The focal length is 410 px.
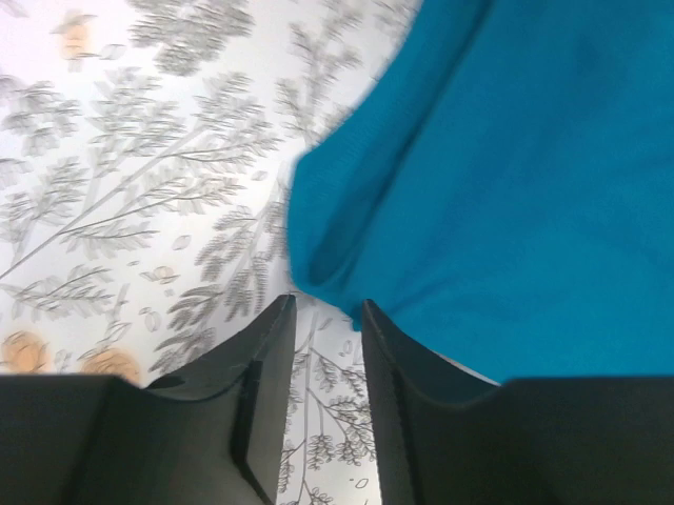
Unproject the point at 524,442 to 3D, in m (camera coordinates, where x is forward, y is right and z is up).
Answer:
(0.031, 0.015, -0.014)

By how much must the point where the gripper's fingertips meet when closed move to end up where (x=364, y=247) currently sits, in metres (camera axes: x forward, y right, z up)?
(0.038, 0.018, 0.022)

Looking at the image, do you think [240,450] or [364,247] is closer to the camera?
[240,450]

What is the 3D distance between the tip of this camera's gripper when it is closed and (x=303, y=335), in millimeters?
55

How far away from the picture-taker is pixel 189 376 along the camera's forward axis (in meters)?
0.077

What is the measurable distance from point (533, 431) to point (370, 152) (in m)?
0.172

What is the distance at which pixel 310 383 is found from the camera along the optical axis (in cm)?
20.2

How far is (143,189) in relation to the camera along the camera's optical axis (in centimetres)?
18.7

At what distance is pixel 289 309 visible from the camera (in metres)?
0.138

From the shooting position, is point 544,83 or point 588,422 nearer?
point 588,422

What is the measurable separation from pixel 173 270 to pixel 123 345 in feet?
0.139

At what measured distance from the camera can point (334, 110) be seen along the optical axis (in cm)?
19.2

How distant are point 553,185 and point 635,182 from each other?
41 millimetres

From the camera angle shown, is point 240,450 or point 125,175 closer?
point 240,450

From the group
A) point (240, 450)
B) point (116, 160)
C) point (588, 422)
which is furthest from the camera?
point (116, 160)

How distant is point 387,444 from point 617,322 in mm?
180

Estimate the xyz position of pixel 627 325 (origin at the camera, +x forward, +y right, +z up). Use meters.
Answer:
(0.203, 0.148, -0.034)

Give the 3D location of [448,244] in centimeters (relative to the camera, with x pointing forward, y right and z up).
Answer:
(19.0, 5.5, 0.5)

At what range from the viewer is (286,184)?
0.193 metres

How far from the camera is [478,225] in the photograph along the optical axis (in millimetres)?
191

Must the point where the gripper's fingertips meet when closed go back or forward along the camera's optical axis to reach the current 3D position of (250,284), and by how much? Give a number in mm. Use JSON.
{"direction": "forward", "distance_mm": 46}

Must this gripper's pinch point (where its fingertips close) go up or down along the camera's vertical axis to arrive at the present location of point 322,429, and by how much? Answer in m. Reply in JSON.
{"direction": "down", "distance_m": 0.068}

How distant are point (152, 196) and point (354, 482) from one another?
17.1 cm

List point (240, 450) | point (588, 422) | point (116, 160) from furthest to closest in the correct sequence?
point (116, 160), point (240, 450), point (588, 422)

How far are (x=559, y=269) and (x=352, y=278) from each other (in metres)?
0.101

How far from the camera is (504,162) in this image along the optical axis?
189 mm

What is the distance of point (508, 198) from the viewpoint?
19.1 centimetres
